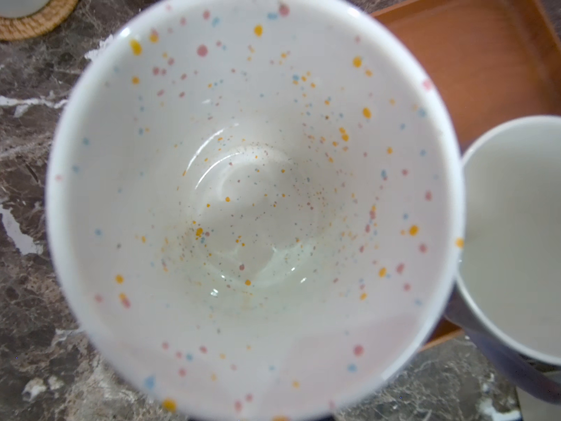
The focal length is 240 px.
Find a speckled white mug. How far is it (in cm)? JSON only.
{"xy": [255, 209], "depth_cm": 14.1}
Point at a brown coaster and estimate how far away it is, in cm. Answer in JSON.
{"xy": [2, 28], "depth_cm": 18.9}
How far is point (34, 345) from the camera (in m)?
0.170
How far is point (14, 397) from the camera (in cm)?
16.6
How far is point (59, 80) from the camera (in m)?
0.190
